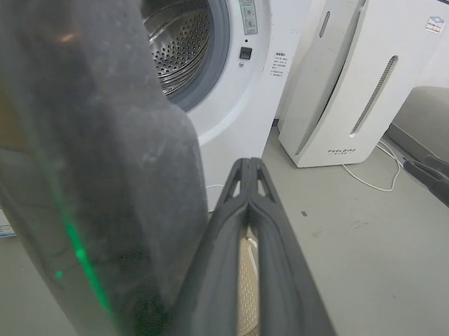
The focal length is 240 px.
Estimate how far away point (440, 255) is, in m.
0.81
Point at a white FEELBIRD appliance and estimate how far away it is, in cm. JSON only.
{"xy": [386, 17], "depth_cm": 66.1}
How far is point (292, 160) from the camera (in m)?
1.03
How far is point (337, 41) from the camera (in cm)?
75.7
